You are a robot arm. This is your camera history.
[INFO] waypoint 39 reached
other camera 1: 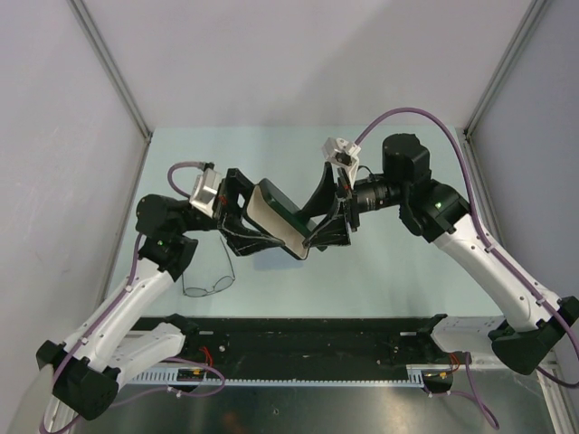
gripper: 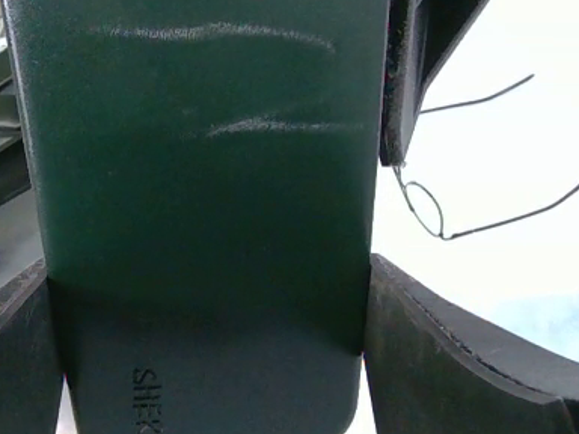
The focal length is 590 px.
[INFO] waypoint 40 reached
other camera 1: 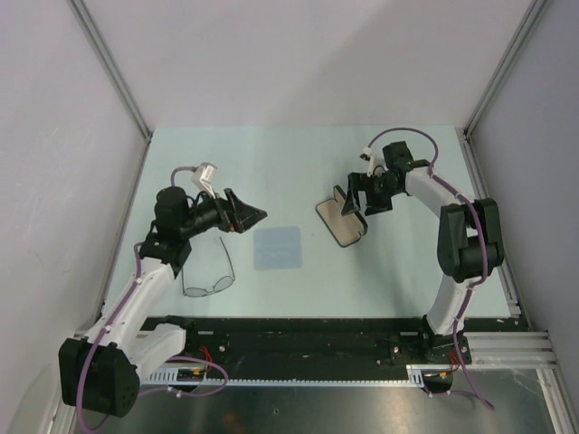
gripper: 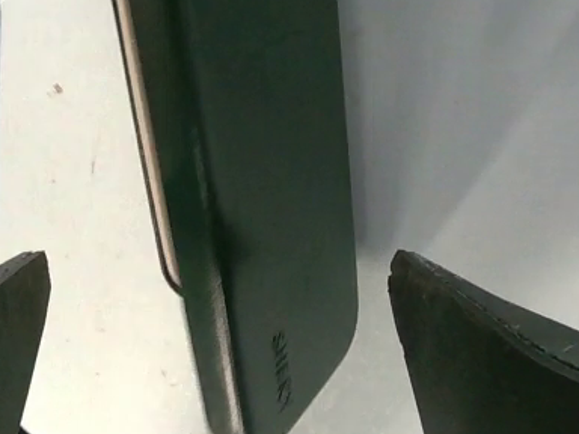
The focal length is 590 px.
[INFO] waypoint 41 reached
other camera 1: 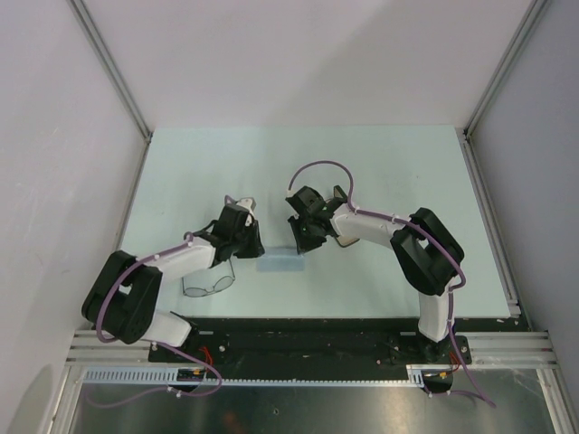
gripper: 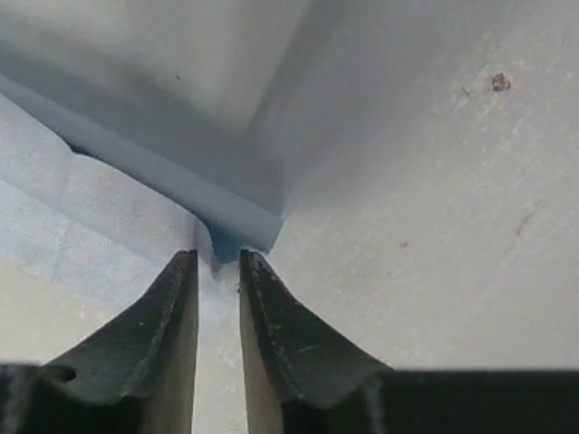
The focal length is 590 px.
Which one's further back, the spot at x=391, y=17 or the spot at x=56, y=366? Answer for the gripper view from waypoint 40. spot at x=56, y=366
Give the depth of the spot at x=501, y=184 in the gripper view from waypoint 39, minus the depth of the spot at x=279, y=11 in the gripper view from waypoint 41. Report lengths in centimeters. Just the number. 42.9
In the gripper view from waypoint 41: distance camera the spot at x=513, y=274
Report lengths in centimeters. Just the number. 15.9
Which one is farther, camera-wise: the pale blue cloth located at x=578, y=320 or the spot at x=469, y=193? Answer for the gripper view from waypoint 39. spot at x=469, y=193
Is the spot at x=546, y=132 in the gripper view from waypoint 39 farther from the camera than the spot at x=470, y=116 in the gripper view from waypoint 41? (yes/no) Yes.
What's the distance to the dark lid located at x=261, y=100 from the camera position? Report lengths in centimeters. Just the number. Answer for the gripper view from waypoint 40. 14.0
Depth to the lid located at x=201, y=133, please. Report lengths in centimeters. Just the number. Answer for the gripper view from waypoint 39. 11.2
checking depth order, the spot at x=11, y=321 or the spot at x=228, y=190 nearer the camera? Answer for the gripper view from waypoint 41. spot at x=228, y=190
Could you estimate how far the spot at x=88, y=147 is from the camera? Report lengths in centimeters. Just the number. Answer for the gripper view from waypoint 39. 10.8
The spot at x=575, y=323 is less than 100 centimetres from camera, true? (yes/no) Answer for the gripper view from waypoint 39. Yes.
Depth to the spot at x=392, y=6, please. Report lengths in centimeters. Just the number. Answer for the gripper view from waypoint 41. 13.0
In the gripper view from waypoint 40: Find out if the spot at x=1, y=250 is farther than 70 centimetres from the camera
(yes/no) No.
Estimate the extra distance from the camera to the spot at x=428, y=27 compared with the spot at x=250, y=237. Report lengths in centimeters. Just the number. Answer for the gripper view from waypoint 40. 3.2
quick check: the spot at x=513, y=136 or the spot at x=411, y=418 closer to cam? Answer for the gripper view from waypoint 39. spot at x=411, y=418
